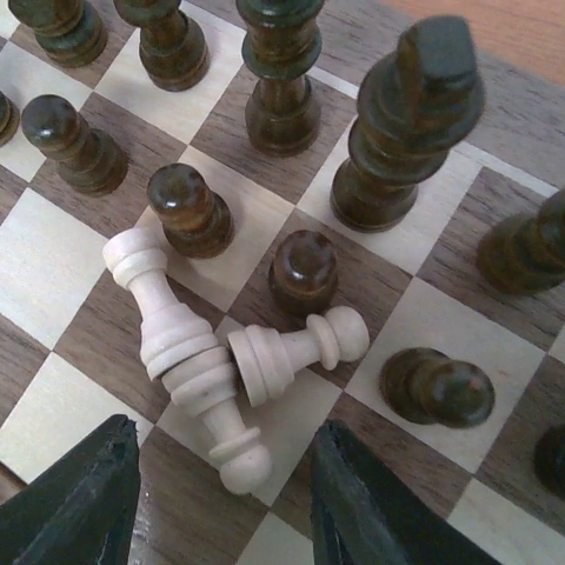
Input: Given the gripper's current pointing direction, how far ahead of the fingertips is the board @ x=47, y=276, in cm? Answer in JSON.
Output: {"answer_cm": 3.0}
Input: distance left right from fingers to the board @ x=47, y=276, in cm? Answer in JSON. Count right as positive.
Output: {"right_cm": -4.5}
Input: Vertical offset of the board @ x=47, y=276 w.r.t. gripper axis, gripper frame. [cm] Answer in JSON. Use signs: + is down.
Output: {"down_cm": -2.2}
